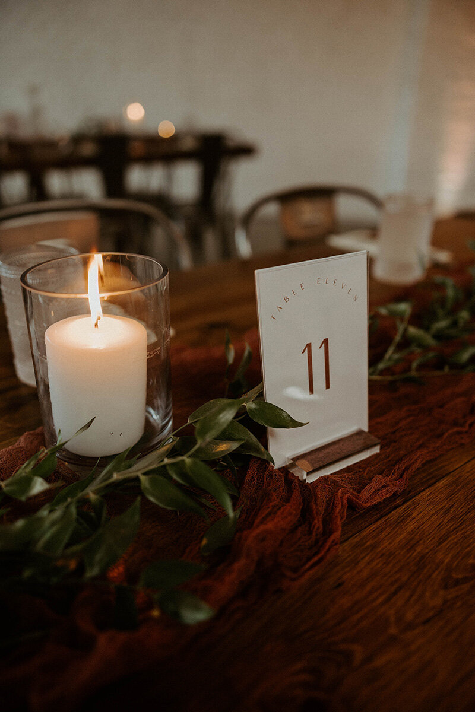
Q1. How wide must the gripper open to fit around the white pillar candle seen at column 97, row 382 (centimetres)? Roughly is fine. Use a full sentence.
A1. The white pillar candle seen at column 97, row 382 is roughly 7 centimetres across.

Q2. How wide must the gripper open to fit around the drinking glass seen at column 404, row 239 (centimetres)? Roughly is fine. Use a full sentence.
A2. The drinking glass seen at column 404, row 239 is roughly 7 centimetres across.

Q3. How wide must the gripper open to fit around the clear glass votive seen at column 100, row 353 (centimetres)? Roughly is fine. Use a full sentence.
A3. The clear glass votive seen at column 100, row 353 is roughly 9 centimetres across.

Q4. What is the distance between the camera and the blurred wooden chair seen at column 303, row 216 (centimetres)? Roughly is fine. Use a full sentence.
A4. The scene depth at the blurred wooden chair seen at column 303, row 216 is 139 centimetres.

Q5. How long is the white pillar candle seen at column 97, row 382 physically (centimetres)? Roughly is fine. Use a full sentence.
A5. From one end to the other, the white pillar candle seen at column 97, row 382 is roughly 9 centimetres.

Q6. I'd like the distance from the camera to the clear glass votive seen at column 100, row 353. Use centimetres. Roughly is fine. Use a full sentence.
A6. Relative to the camera, the clear glass votive seen at column 100, row 353 sits at a depth of 42 centimetres.

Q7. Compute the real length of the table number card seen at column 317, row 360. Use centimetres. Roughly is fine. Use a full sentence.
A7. Measured end to end, the table number card seen at column 317, row 360 is approximately 16 centimetres.

